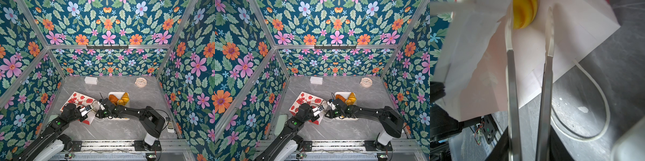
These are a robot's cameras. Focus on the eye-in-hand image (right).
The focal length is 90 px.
what's the side-to-side gap from the fingers to the yellow pastry at (524,15)

Probably 0.7 centimetres left.

Would the hand remain short of the yellow pastry at (524,15) following a 21 centimetres forward move along its axis? True or false?

false

how far up or down should you move the gripper, in its own frame, to line up on the yellow pastry at (524,15)?

Looks like 10.9 centimetres up.

